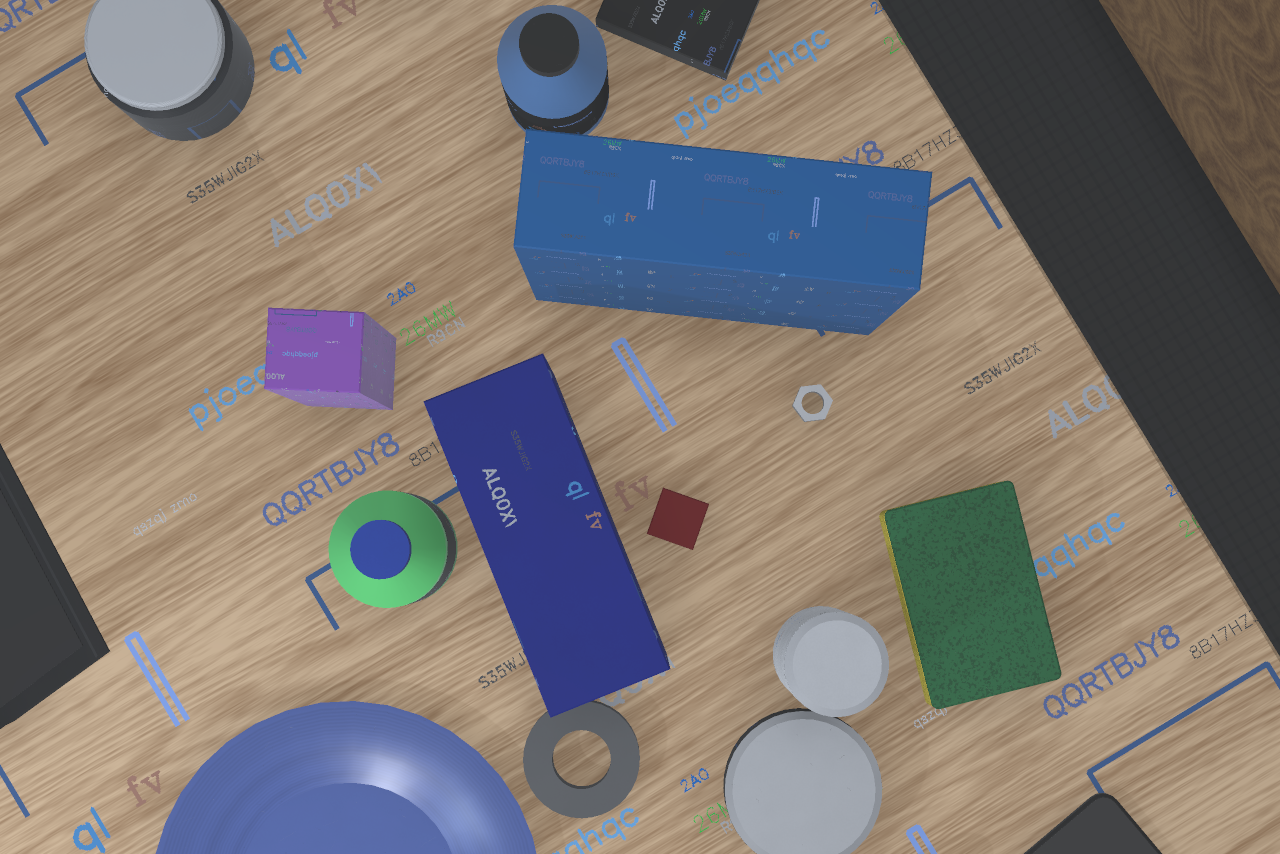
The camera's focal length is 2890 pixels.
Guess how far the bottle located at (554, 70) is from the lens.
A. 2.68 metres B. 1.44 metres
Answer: B. 1.44 metres
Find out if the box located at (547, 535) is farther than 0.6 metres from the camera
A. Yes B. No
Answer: A. Yes
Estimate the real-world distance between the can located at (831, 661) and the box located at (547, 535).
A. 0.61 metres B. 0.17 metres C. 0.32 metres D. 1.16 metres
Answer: B. 0.17 metres
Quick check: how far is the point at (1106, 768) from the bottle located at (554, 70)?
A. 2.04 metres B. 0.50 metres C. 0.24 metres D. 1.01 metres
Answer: B. 0.50 metres
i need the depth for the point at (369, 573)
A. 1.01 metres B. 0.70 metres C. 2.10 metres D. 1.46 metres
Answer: D. 1.46 metres
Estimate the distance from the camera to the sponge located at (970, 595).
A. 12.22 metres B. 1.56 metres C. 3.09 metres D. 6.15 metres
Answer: B. 1.56 metres
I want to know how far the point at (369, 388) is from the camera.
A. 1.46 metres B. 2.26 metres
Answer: A. 1.46 metres
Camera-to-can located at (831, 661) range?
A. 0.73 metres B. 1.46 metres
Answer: B. 1.46 metres
